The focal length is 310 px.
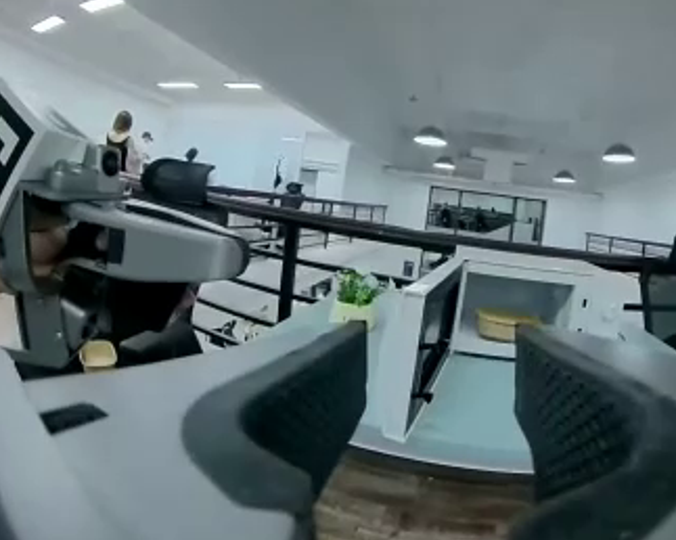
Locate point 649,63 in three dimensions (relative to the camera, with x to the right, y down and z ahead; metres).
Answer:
(3.881, -2.419, 2.099)

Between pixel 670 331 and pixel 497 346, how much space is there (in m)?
0.81

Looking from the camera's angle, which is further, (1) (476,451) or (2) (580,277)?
(2) (580,277)

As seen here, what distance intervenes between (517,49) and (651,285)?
12.120 ft

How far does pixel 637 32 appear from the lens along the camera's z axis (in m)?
1.74

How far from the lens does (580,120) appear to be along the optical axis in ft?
13.40

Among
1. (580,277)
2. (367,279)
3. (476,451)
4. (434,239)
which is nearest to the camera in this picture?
(476,451)

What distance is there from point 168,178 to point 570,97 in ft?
17.57

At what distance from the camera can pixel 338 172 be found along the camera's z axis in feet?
20.34

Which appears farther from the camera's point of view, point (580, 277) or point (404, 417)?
point (580, 277)

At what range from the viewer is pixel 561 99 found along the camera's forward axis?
3.65 metres

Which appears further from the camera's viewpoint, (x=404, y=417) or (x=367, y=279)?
(x=367, y=279)

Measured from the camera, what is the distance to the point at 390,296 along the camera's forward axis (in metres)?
0.91

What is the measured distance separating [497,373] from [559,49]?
13.722 feet

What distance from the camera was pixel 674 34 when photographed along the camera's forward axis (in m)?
1.47

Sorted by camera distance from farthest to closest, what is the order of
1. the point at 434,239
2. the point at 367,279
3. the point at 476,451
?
the point at 434,239 → the point at 367,279 → the point at 476,451

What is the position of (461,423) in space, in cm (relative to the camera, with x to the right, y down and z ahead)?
(20.5, 29.4, 55.9)

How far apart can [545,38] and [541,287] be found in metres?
3.73

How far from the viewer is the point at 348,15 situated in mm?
3079

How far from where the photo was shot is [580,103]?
11.742 feet

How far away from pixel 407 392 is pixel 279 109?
21.445ft

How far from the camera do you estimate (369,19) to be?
122.03 inches

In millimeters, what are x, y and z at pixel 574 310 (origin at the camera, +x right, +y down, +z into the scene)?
(560, 138, 655)
